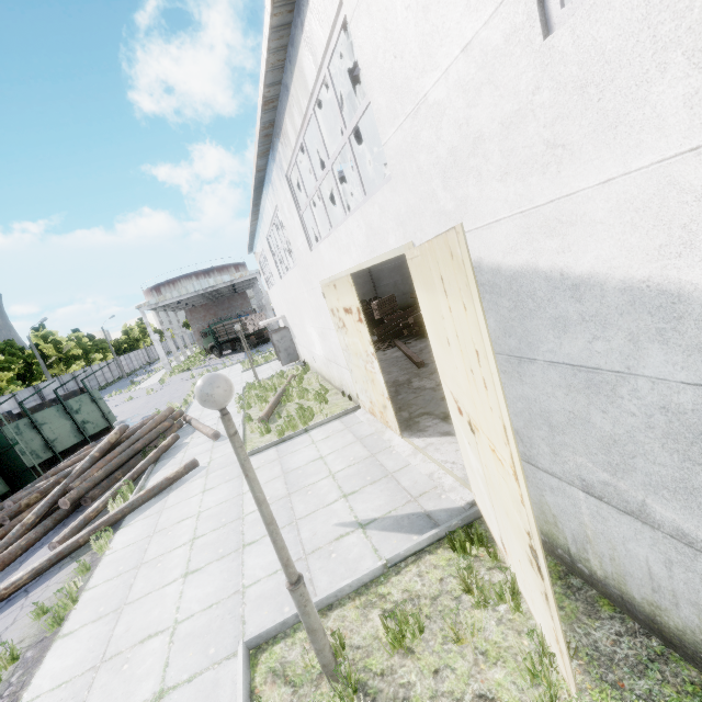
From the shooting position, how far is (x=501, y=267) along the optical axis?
10.8ft

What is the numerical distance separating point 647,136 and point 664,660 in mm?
4110

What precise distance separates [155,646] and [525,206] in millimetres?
6904

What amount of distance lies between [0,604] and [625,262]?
11.3m

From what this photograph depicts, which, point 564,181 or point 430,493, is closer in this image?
point 564,181

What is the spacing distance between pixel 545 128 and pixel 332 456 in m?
7.50

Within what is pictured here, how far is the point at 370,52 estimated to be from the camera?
400cm

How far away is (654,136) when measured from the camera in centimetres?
191

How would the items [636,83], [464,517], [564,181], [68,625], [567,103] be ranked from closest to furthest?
1. [636,83]
2. [567,103]
3. [564,181]
4. [464,517]
5. [68,625]

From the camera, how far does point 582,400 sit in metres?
2.98

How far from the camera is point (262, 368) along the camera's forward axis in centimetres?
2436

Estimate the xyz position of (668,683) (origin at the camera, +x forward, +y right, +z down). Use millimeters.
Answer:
(2855, 2583, 2708)

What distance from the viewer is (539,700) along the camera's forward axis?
9.21 feet

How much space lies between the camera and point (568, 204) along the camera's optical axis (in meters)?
2.49

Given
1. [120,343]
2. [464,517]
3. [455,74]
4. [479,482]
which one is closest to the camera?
[455,74]

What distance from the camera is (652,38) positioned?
1779mm

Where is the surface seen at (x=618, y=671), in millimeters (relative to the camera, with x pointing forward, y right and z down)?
(3025, 2302, 2765)

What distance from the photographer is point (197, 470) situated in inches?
408

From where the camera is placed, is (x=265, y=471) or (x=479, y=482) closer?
(x=479, y=482)

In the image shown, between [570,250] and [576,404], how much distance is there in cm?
134

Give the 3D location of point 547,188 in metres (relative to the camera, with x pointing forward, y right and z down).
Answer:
(2.59, 1.45, -1.20)

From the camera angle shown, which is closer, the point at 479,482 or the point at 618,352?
the point at 618,352

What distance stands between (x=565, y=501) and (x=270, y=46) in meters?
7.96
